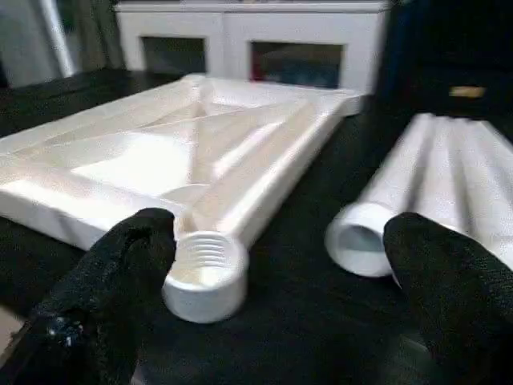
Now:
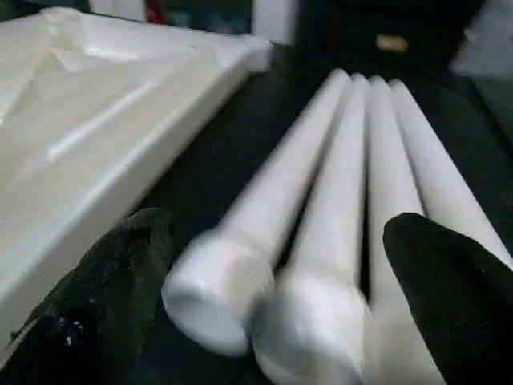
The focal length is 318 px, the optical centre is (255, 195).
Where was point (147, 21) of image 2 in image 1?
[253, 79]
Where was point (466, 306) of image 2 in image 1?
on the gripper
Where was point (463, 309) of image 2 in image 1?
on the gripper
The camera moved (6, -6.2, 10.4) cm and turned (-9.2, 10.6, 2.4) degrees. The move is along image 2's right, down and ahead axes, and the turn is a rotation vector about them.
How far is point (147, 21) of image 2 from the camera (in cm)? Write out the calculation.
Match in image 1: (253, 79)
Lens distortion: small
Without the rotation = (253, 79) rotated by (9.2, -10.6, -2.4) degrees = (184, 15)
Parallax in x = 184 − 147 = 37 px
Pixels from centre = 184 − 255 = -71 px
Depth = (focal length × move right − pixels from centre × move ahead) / parallax = (318 × 6 − (-71) × 10.4) / 37 = (1908 − (-738.4)) / 37 = 2646.4 / 37 = 71.5 cm
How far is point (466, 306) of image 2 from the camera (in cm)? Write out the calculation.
Match in image 1: it moves with the camera, so can't triangulate
Depth ≈ 6.5 cm
